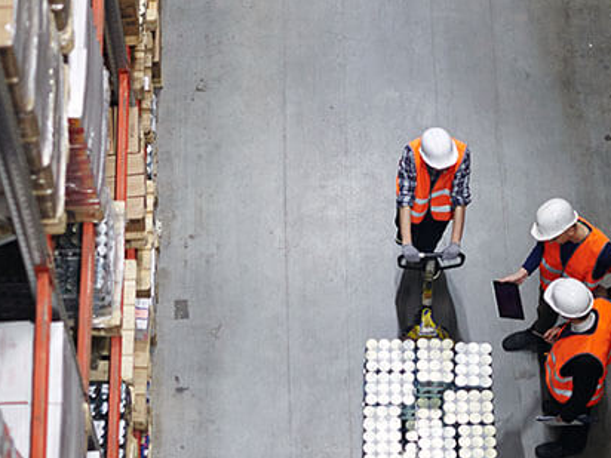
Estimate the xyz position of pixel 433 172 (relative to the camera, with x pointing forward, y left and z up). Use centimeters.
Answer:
(987, -98, 43)

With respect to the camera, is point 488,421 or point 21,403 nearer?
point 21,403

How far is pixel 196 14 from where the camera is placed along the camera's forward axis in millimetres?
12580

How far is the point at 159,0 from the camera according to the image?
495 inches

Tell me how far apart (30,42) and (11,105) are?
1.21ft

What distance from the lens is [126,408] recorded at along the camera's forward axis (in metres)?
9.31

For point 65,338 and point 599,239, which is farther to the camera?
point 599,239

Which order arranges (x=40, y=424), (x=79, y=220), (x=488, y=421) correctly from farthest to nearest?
(x=488, y=421), (x=79, y=220), (x=40, y=424)

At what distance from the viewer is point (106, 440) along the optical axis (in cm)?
870

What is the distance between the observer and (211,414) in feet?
34.3

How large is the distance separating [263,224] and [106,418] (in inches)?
120

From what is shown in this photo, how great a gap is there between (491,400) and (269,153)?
132 inches

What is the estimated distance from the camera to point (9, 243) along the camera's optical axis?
7045 millimetres

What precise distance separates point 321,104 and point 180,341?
270cm

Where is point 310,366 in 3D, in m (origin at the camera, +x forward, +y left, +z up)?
(10.67, -0.04, -1.14)

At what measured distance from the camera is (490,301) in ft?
35.6

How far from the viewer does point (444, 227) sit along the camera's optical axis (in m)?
10.5

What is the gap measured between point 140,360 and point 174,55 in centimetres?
353

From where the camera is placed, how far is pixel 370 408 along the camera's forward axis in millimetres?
9625

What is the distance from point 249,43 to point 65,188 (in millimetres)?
5153

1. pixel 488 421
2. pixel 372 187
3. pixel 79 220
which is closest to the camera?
pixel 79 220

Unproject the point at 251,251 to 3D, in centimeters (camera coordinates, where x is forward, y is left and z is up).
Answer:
(1122, 47, -19)

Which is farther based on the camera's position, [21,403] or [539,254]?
[539,254]
